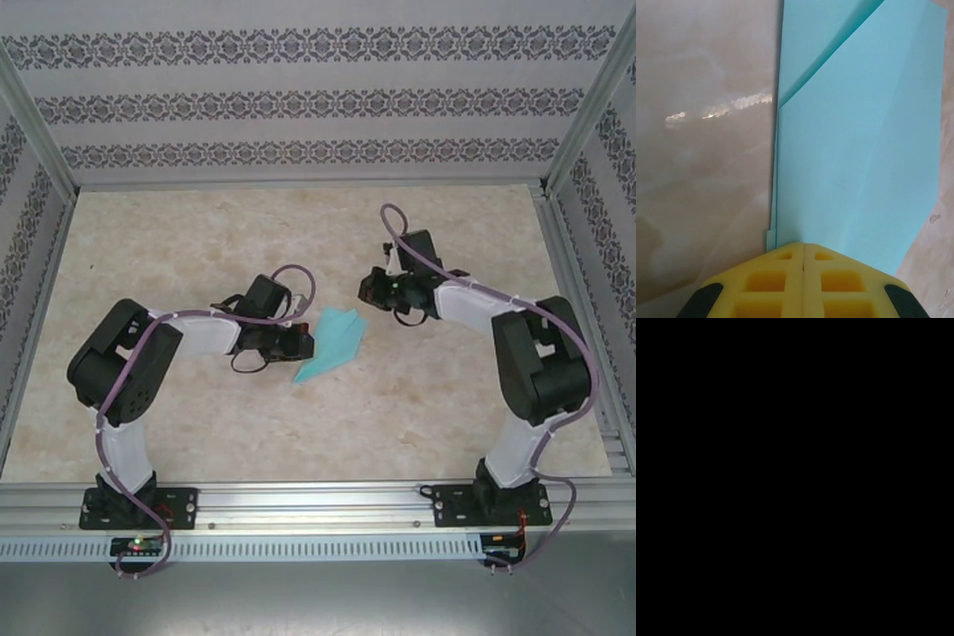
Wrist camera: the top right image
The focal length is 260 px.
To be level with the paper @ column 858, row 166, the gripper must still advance 0.026 m.
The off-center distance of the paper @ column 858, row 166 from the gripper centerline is 0.022 m right.
